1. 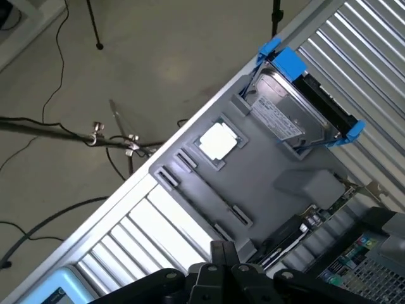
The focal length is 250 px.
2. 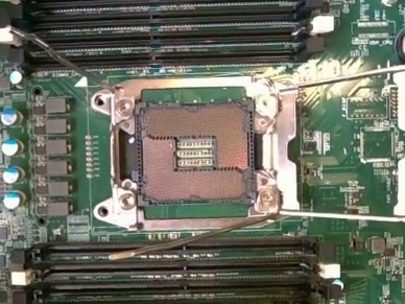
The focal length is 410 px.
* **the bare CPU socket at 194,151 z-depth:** 20.8 centimeters.
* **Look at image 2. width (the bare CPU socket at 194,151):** 5.7 centimeters.
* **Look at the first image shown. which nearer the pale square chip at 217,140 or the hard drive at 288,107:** The hard drive.
